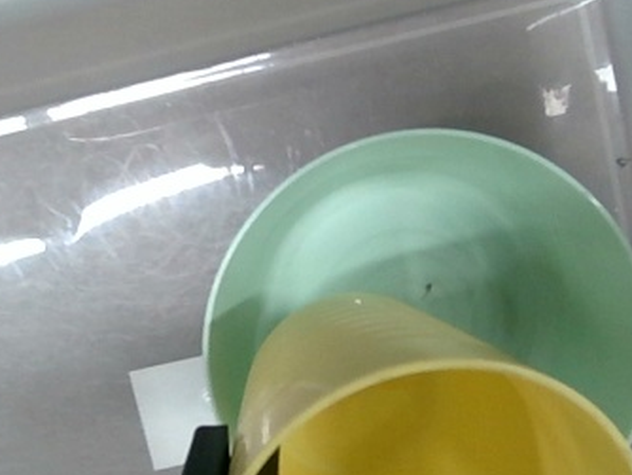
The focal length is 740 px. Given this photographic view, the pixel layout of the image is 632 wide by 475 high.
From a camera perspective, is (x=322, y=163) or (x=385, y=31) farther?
(x=385, y=31)

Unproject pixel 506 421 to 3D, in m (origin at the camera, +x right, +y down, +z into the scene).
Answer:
(0.048, 0.046, 0.189)

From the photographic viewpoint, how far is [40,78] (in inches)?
8.25

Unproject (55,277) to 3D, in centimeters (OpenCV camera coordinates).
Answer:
(-8.7, 1.3, 24.2)

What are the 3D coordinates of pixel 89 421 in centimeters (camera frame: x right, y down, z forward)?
(-7.8, 6.3, 24.8)

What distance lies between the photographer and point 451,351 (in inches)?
5.43

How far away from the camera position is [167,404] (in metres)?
0.248

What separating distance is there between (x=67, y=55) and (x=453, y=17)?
119mm

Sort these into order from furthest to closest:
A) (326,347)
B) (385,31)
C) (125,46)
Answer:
(385,31) → (125,46) → (326,347)

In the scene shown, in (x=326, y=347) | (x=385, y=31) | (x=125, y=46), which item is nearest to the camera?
(x=326, y=347)

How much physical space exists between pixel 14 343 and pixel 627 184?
0.209 metres

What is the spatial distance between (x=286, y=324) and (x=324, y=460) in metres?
0.042

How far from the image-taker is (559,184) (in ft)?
0.653

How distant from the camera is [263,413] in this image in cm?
14.5

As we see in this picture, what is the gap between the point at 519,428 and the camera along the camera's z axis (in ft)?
0.599

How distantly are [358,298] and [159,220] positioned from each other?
0.070 m

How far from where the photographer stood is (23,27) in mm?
153

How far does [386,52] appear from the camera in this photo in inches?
9.21

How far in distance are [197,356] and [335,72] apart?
0.104 m

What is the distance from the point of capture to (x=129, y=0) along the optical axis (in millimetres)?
154

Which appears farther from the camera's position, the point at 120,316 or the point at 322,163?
the point at 120,316

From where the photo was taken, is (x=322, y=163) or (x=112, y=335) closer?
(x=322, y=163)
